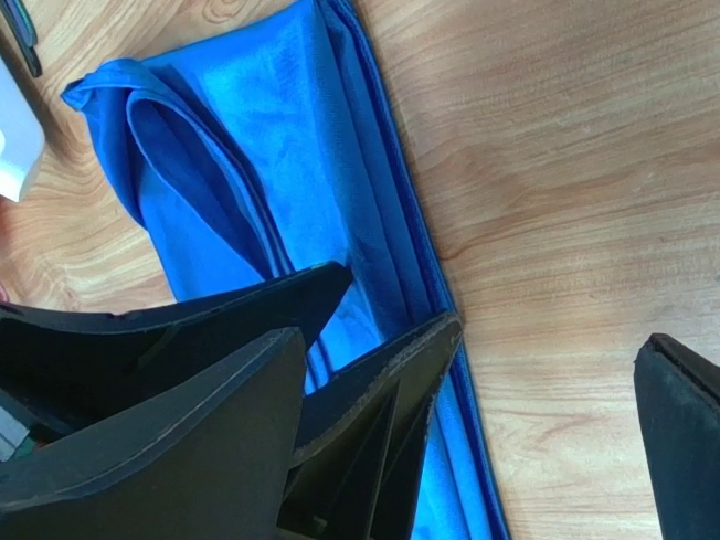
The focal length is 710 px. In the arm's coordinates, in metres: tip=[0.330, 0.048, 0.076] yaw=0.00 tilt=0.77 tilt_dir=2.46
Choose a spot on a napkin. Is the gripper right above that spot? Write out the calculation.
Napkin: at (270, 119)
Spot straight below the gripper: (607, 249)
Gap right in the image ~ -0.127 m
Gap up in the image ~ 0.021 m
Image right, in the arm's axes = (cos(yaw), sin(yaw)) = (cos(0.00), sin(0.00)) = (1.000, 0.000)
Image up, in the arm's axes = (-sin(yaw), cos(yaw)) = (0.000, 1.000)
Move = gap right * image right + gap up * image up = -0.127 * (1.000, 0.000) + 0.021 * (0.000, 1.000) = (-0.127, 0.021) m
New position = tip + move = (0.330, 0.048) + (-0.127, 0.021) = (0.203, 0.069) m
Length of the move = sqrt((-0.127)**2 + 0.021**2) = 0.129 m
Lined up (within 0.02 m)? 0.129 >= 0.02, so no
